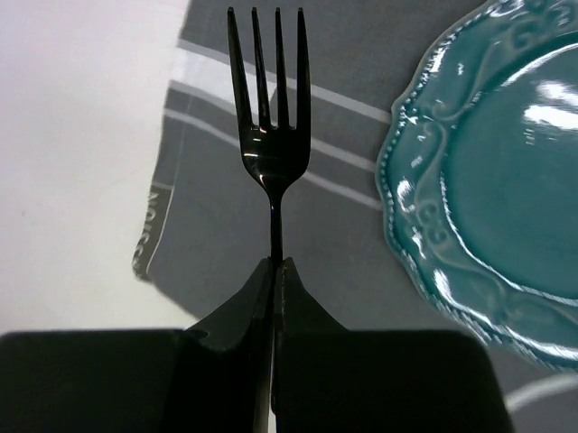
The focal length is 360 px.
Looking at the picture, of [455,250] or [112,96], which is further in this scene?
[112,96]

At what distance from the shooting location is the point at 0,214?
1.375ft

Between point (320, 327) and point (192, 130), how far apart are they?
0.226 metres

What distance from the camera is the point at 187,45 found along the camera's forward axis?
0.257 meters

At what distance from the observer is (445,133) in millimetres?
188

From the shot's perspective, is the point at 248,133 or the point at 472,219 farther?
the point at 472,219

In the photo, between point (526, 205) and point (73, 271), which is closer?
point (526, 205)

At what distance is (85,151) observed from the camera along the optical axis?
1.089ft

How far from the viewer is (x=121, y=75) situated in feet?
0.963

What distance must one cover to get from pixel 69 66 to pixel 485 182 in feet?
1.149

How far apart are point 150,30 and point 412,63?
0.200 meters

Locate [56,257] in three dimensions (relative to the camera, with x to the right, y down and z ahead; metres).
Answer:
(-0.257, 0.042, 0.387)

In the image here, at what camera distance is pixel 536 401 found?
0.670ft

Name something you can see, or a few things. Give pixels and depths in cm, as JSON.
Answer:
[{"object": "plate", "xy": [506, 180], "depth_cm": 18.7}, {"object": "fork", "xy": [276, 158], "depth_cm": 12.8}]

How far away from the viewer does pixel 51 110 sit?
1.124 feet

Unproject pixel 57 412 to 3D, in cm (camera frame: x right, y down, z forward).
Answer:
(-1.9, 1.6, 2.9)

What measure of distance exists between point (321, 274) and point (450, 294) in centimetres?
8.3

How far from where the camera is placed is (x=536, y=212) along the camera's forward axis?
18.4cm
